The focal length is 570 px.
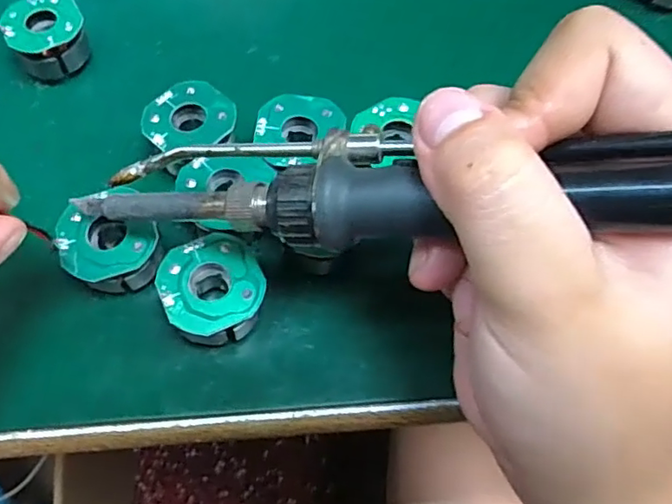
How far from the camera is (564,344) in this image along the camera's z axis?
115 millimetres

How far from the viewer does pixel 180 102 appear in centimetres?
19.8

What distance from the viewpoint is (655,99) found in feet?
0.391

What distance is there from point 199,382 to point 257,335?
23mm

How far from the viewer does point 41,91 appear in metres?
0.221

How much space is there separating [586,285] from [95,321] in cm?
14.4

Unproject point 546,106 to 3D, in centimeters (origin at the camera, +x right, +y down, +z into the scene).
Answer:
(4.2, -3.0, 12.1)

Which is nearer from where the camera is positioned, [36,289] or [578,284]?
[578,284]

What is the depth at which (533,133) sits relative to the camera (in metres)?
0.123

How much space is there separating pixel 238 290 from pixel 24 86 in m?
0.139

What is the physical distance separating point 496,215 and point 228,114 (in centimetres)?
11.8

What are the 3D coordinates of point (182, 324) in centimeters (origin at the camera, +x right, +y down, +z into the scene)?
(-4.5, 2.1, 16.1)

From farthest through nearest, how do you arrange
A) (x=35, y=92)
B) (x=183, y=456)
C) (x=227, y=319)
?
(x=183, y=456) → (x=35, y=92) → (x=227, y=319)

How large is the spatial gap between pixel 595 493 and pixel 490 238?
0.196 ft

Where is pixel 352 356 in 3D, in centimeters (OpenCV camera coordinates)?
(0.4, 3.2, 18.3)

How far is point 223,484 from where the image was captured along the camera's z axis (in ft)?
2.564

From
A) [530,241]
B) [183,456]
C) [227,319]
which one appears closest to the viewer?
[530,241]

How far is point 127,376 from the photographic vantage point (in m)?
0.176

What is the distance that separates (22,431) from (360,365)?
0.345 feet

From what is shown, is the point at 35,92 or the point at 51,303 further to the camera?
the point at 35,92

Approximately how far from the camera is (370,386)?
17.9cm

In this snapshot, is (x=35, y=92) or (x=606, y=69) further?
(x=35, y=92)

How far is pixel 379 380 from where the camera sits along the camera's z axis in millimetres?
179
